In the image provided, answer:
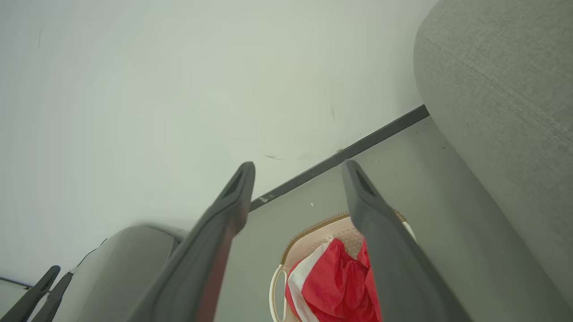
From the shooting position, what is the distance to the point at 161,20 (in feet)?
1.40

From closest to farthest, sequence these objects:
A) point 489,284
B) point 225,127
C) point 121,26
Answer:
point 489,284
point 121,26
point 225,127

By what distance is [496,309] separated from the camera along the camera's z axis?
343mm

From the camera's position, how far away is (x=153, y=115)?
58.8 cm

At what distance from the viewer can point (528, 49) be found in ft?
0.56

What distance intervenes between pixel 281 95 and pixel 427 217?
1.458 ft

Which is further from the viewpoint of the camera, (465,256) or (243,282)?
(243,282)

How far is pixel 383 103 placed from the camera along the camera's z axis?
1.873 ft

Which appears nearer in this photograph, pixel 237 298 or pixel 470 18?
pixel 470 18

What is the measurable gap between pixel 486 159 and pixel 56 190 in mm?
1258

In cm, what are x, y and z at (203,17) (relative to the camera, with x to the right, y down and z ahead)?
(-16.5, -31.3, 42.4)

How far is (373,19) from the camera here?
430 mm

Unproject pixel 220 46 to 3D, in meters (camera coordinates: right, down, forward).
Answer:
(-0.142, -0.277, 0.464)

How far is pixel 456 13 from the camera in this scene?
255 mm

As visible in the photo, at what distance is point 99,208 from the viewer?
90.2 cm

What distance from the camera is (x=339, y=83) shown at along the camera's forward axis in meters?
0.53

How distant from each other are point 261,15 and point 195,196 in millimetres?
665

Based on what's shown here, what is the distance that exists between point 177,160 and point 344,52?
580mm

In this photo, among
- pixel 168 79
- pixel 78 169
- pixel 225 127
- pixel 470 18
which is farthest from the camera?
pixel 78 169

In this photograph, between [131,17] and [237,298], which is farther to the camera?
[237,298]

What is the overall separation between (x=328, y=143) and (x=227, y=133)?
0.992 feet

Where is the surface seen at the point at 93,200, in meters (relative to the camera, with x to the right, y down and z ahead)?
(-0.785, 0.097, 0.868)

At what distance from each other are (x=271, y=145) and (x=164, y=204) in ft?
1.80
